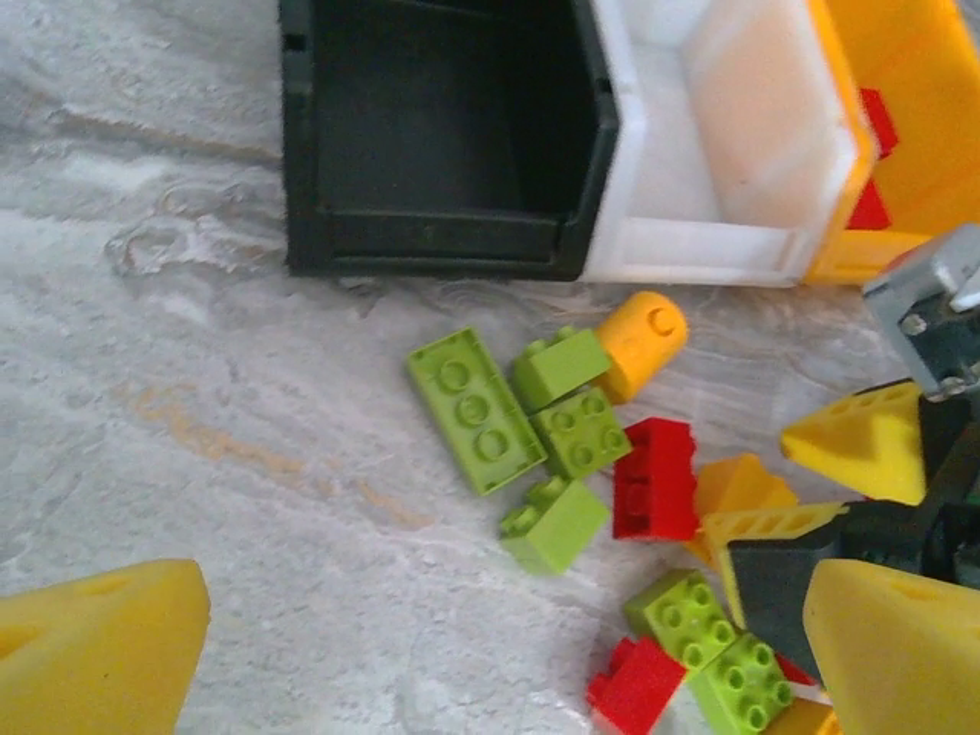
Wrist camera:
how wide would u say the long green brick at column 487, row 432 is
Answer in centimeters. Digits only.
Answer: 3.3
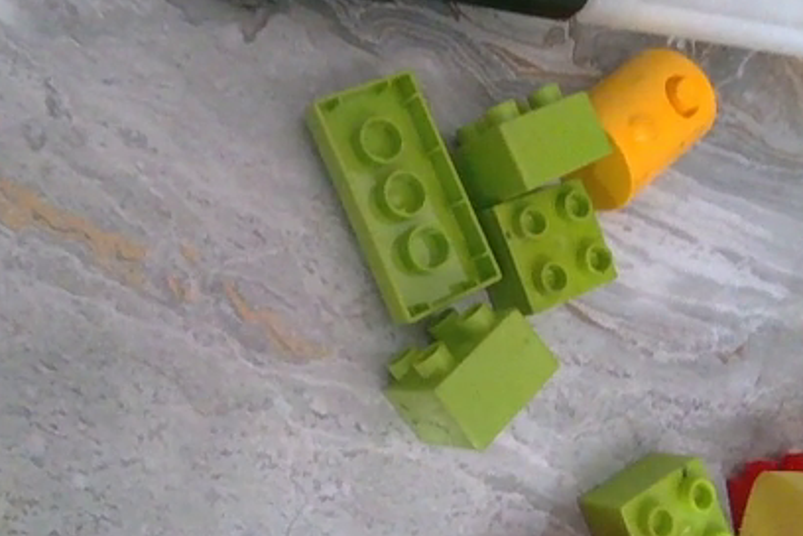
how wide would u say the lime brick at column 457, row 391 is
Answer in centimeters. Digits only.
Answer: 4.0
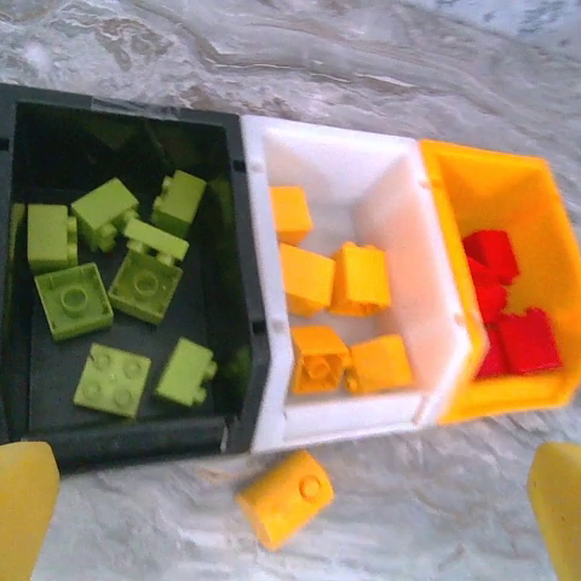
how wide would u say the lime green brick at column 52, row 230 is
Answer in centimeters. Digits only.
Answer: 2.4
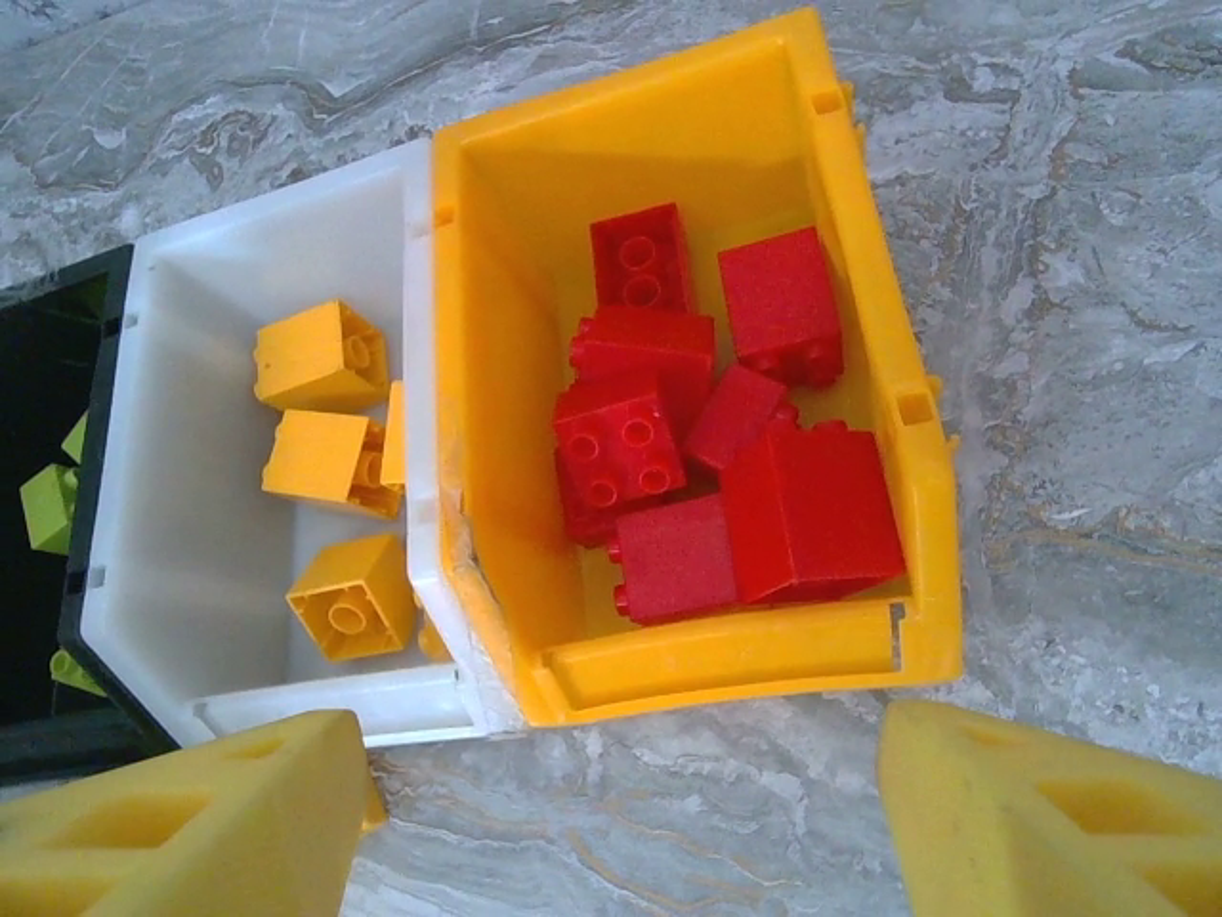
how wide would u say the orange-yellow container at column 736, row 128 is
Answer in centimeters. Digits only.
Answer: 12.1
